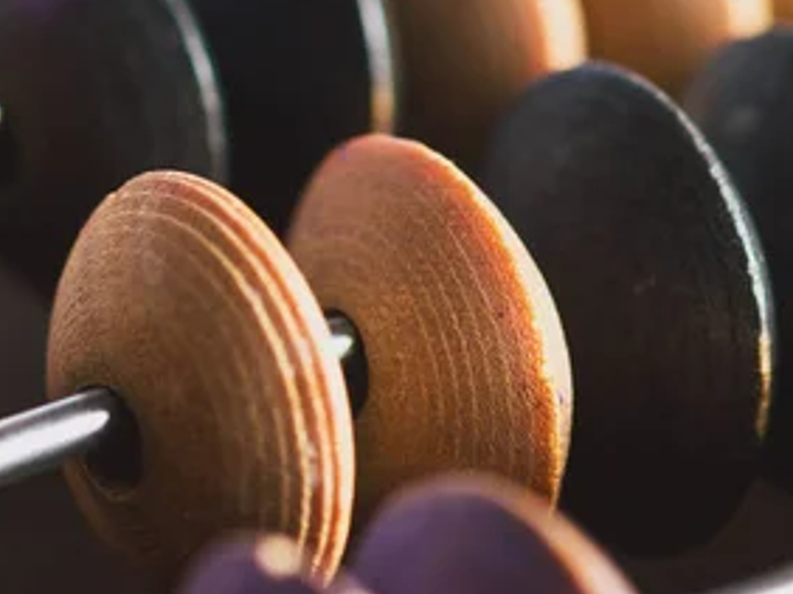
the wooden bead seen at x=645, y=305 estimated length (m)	0.027
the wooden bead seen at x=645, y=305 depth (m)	0.247
